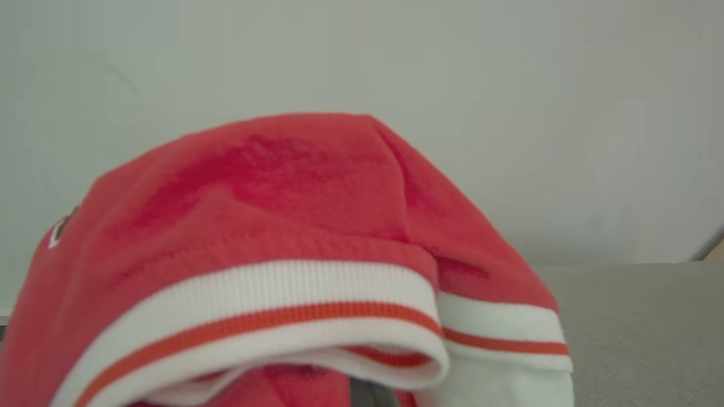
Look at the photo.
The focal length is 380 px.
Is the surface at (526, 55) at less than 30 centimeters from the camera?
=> nope
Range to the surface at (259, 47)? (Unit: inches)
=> around 15.6 inches
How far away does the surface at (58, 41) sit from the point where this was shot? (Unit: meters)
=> around 0.338 meters
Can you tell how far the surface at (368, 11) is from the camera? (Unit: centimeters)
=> around 40.7 centimeters
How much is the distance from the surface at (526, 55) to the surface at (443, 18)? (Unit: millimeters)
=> around 120 millimeters
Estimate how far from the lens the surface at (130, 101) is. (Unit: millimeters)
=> around 384 millimeters
